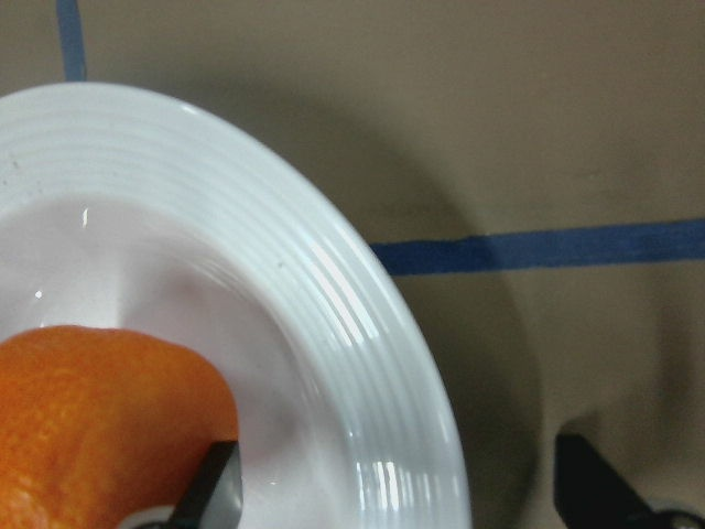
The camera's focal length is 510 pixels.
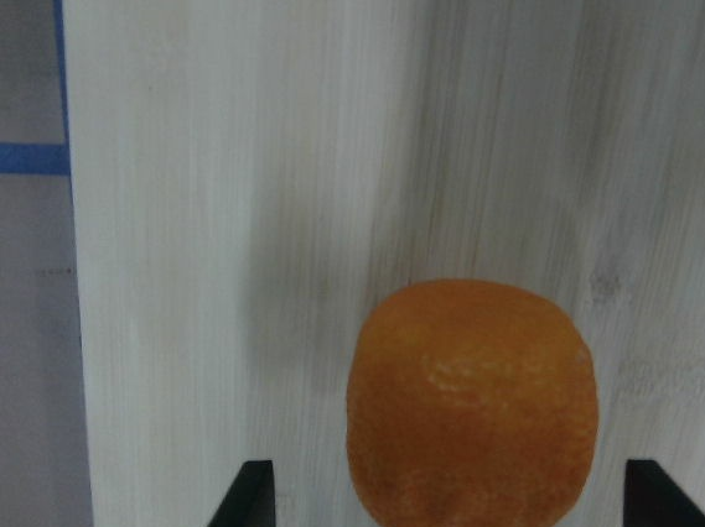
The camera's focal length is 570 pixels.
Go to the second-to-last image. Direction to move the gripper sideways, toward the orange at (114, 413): left.
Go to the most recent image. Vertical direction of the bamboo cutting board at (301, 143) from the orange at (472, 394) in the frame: up
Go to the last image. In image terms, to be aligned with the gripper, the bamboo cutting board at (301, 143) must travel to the right.
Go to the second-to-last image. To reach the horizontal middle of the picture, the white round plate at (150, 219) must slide right.
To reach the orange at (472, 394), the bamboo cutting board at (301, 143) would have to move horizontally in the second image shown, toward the right.
